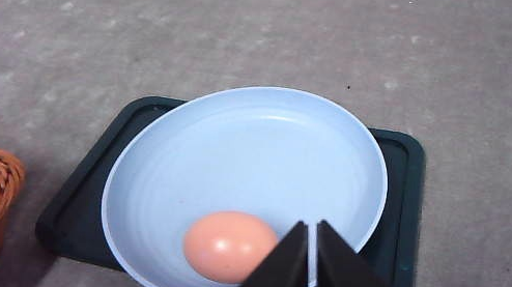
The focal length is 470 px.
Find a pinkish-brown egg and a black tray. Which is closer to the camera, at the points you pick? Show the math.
Pinkish-brown egg: pixel (226, 242), depth ≈ 28.1 cm
Black tray: pixel (69, 231), depth ≈ 33.9 cm
Compare the depths: 28.1 < 33.9
Answer: pinkish-brown egg
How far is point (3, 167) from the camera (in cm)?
30.8
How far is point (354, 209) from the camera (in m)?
0.334
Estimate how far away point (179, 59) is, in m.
0.494
